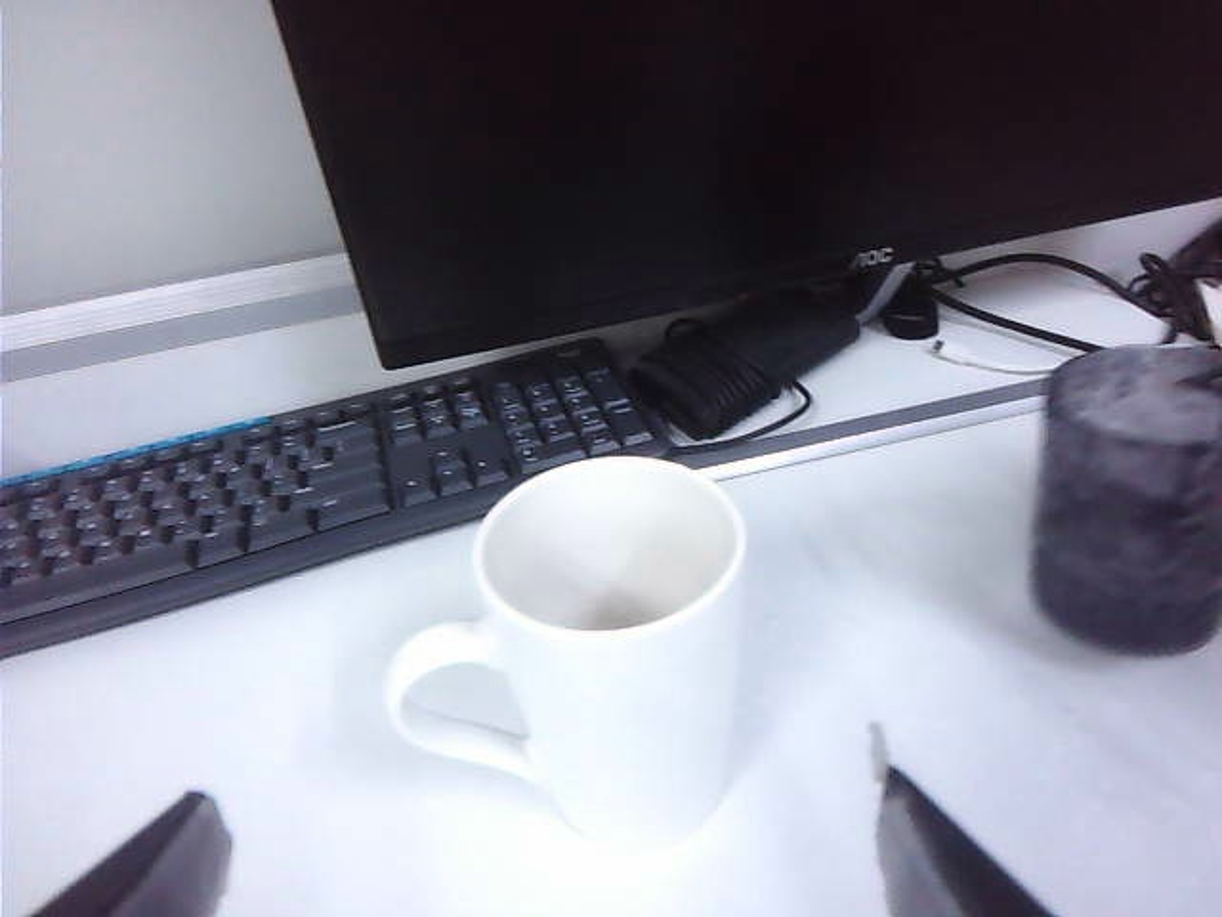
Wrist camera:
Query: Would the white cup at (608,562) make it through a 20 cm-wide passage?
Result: yes
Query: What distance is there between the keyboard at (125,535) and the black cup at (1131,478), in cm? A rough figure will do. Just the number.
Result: 46
